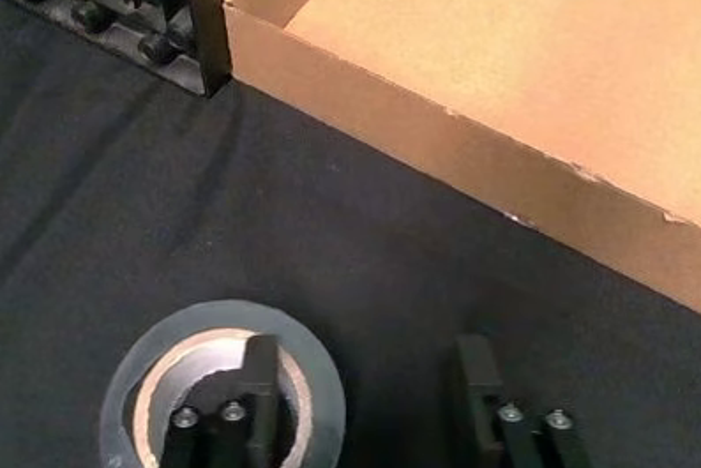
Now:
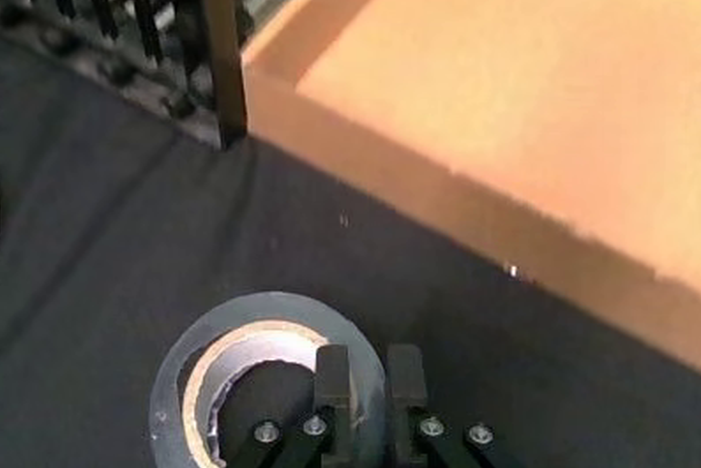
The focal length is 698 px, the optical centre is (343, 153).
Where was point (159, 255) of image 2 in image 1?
[140, 207]
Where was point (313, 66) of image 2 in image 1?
[301, 7]
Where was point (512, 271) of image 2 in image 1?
[514, 217]
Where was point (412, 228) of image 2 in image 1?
[407, 176]
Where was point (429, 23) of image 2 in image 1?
out of view
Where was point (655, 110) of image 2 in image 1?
[662, 50]
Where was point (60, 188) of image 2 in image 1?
[35, 139]
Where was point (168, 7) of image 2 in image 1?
out of view
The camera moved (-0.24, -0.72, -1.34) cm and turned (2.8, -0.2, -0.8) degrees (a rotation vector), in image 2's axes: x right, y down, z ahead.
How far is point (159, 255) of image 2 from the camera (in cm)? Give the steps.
Match in image 1: (140, 207)
Lens distortion: small
Corrected for the turn = (140, 207) rotated by (-2.8, 0.2, 0.8) degrees = (141, 239)
Parallax in x = 141 - 159 = -18 px
Pixels from centre = 141 - 343 = -202 px
Depth = (focal length · move right - pixels from centre · move ahead) / parallax = (698 · (-0.24) - (-202) · (-1.34)) / (-18) = (-167.52 - 270.68) / (-18) = -438.2 / (-18) = 24.3 cm
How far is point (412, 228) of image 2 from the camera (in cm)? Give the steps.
Match in image 1: (407, 176)
Lens distortion: small
Corrected for the turn = (407, 176) rotated by (-2.8, 0.2, 0.8) degrees = (409, 211)
Parallax in y = 211 - 228 = -17 px
Pixels from centre = 211 - 153 = 58 px
Depth = (focal length · move down - pixels from centre · move ahead) / parallax = (698 · (-0.72) - 58 · (-1.34)) / (-17) = (-502.56 - (-77.72)) / (-17) = -424.84 / (-17) = 25.0 cm
